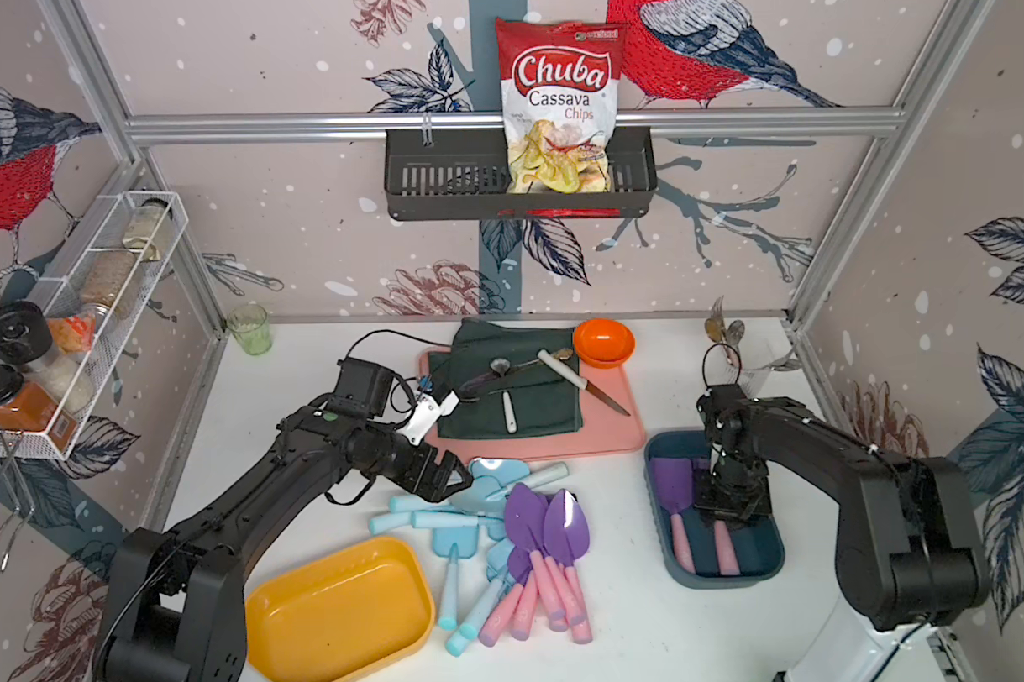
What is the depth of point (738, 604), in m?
0.859
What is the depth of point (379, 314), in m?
1.280
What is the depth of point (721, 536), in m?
0.909
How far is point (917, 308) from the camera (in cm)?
94.2
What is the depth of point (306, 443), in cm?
60.6
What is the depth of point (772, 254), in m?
1.203
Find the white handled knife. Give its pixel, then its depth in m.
(567, 374), 1.120 m
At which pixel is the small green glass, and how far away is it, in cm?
(248, 322), 118.6 cm
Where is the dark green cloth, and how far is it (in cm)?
(526, 378), 112.6 cm
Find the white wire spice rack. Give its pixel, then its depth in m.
(67, 331), 0.696 m
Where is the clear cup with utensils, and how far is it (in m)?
(730, 335), 1.029 m
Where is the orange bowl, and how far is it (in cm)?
(597, 342), 112.9 cm
